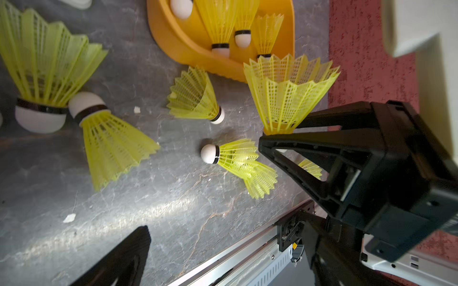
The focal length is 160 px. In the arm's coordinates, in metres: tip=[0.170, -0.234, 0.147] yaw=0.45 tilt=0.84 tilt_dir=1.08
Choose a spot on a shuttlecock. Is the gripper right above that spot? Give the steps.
Shuttlecock: at (118, 146)
Where the gripper would land: (151, 185)
Offset right in the image ≈ -0.040 m
Offset up in the image ≈ 0.047 m
Image right, in the arm's axes = (cos(yaw), sin(yaw)) = (cos(0.45), sin(0.45)) = (0.900, 0.435)
Image up, in the arm's axes = (-sin(yaw), cos(yaw)) = (-0.435, 0.900)
Move = offset right × image right + offset up × image up = -0.040 × (0.900, 0.435) + 0.047 × (-0.435, 0.900) = (-0.056, 0.025) m
Target = tip + move = (0.170, -0.234) + (-0.056, 0.025) = (0.114, -0.209) m
Length of the move = √((-0.056)² + 0.025²) = 0.061 m
Lined up (within 0.02 m)? 0.061 ≥ 0.02, so no
